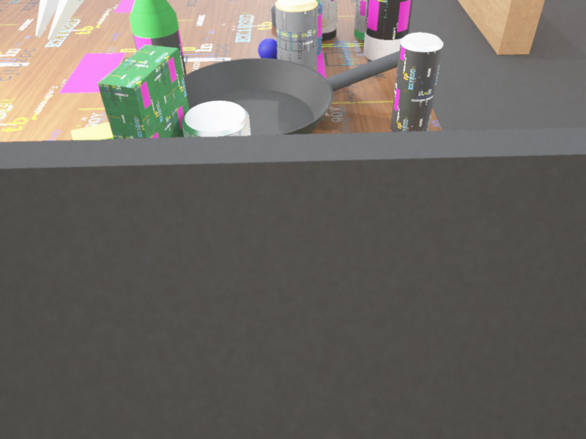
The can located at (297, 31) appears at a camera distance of 80.0 cm.
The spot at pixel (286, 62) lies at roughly 81.9 cm from the camera.
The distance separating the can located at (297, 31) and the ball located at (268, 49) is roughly 10.6 cm.
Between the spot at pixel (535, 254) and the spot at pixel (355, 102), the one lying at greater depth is the spot at pixel (355, 102).
